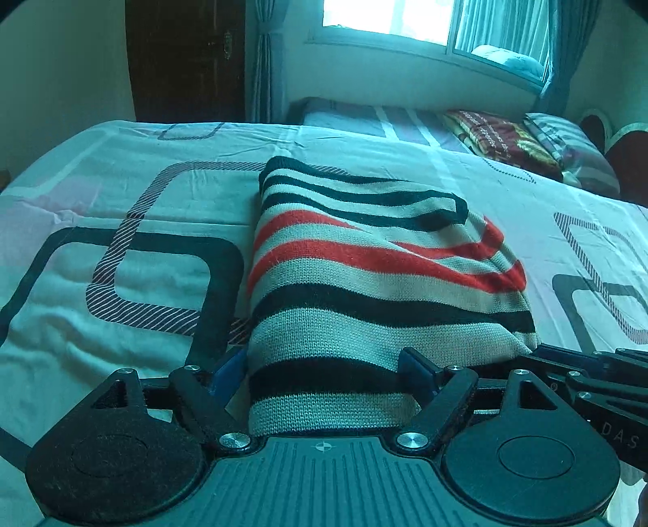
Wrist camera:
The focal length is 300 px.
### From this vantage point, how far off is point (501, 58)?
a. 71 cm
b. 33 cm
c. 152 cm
c. 152 cm

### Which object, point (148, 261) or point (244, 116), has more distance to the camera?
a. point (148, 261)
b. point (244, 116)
b. point (244, 116)

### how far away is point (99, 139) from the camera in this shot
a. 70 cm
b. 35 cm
b. 35 cm

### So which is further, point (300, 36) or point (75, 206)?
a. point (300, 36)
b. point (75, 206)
a. point (300, 36)

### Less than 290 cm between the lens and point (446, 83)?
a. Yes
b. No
a. Yes

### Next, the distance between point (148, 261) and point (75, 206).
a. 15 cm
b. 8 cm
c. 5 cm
a. 15 cm

